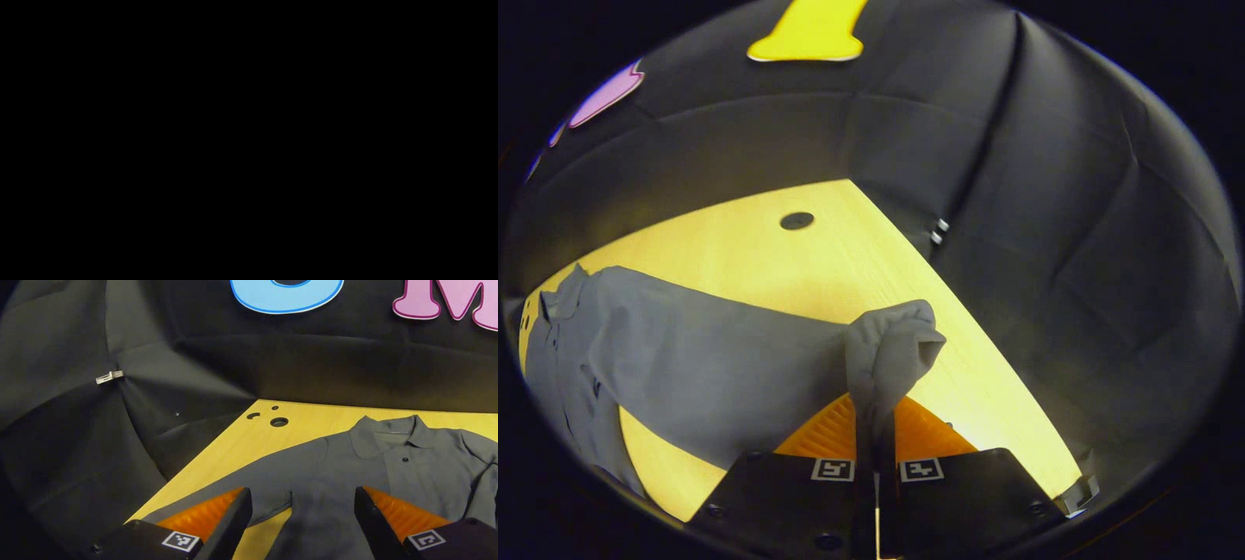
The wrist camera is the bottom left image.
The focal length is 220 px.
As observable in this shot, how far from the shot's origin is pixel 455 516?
0.599 ft

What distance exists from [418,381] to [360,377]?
16.3 centimetres

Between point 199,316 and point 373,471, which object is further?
point 199,316

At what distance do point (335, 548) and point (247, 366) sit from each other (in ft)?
1.921

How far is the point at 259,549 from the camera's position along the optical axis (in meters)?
0.278

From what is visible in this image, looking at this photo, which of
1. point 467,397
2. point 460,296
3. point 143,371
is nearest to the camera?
point 460,296

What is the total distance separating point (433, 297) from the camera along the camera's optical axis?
0.786 ft

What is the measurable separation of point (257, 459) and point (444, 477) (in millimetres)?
402

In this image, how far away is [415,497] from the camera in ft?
0.841

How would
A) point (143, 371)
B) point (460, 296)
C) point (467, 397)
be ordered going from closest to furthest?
1. point (460, 296)
2. point (467, 397)
3. point (143, 371)

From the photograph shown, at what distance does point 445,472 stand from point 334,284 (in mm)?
514

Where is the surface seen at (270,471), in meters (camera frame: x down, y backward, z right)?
(0.125, -0.438, 0.042)

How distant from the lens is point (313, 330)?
0.459 metres

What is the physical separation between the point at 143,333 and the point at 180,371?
0.728 ft

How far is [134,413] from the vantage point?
71.9 cm

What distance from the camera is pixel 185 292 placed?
534 mm

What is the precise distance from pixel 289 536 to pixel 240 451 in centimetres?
28.2

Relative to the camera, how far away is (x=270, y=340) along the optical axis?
535mm

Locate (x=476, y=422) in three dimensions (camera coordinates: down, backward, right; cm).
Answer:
(3.5, -34.5, 63.9)

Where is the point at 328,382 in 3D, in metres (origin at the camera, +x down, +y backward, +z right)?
(-0.120, -0.558, 0.222)

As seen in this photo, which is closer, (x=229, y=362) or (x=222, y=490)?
(x=222, y=490)

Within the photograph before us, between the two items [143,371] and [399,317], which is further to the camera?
[143,371]

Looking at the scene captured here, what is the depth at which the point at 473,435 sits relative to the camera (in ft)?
0.918
